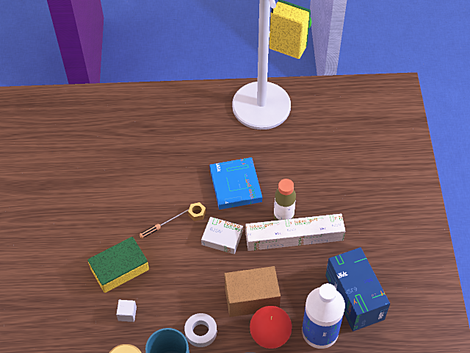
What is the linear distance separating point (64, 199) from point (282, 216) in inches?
18.21

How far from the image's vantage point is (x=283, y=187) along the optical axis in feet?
5.512

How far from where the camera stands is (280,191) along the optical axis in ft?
5.522

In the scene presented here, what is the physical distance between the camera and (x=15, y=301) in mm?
1677

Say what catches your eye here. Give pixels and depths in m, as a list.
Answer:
- box (222, 235): 1.729 m

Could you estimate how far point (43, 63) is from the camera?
3.177 metres

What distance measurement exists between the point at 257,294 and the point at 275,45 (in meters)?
0.470

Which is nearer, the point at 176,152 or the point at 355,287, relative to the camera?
the point at 355,287

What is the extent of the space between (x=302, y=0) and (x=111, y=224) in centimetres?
183.8

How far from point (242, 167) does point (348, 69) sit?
1438 millimetres

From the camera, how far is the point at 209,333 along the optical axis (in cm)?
161.7

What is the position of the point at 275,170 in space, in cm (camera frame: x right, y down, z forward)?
(8.6, -1.3, 184.4)

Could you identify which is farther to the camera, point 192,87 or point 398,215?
point 192,87

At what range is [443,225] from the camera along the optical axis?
5.795 feet

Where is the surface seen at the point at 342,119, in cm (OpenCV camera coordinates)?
(24.1, -12.8, 191.9)

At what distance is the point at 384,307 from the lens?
1.596 metres

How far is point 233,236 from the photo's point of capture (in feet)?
5.668

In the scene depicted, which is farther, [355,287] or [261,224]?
[261,224]
